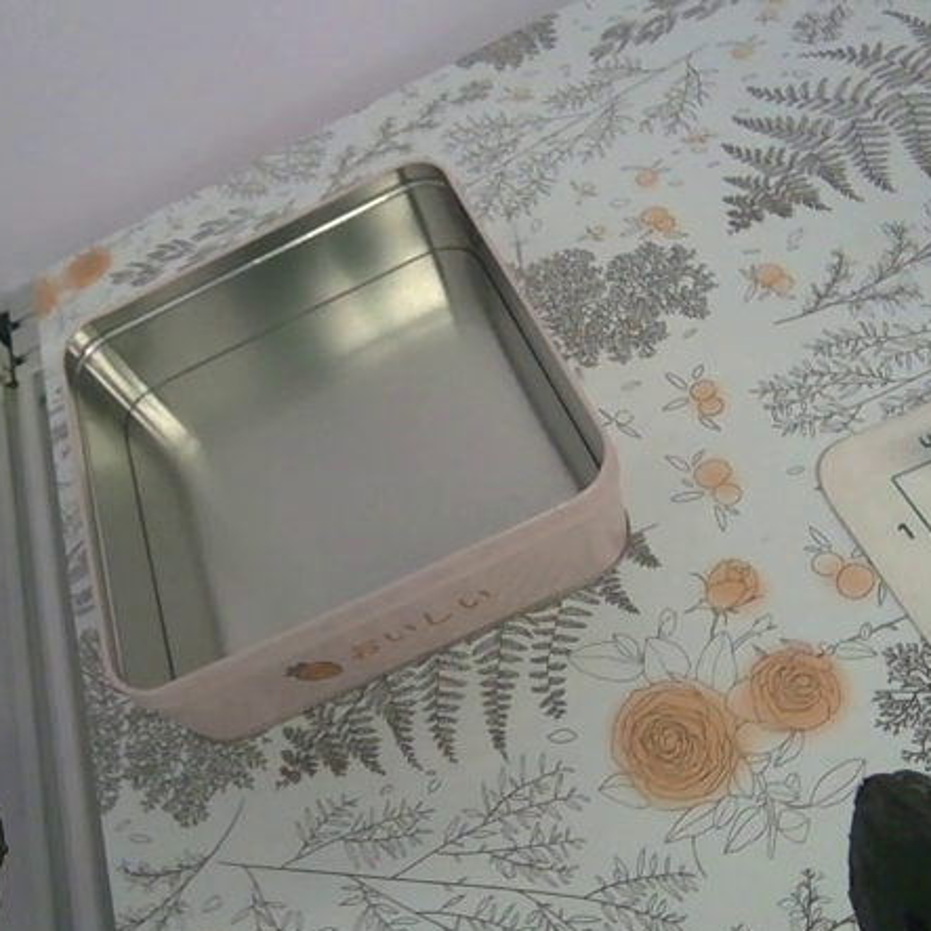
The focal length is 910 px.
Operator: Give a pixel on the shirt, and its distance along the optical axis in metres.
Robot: not found
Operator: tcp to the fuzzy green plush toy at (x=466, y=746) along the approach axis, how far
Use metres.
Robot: fuzzy green plush toy not visible
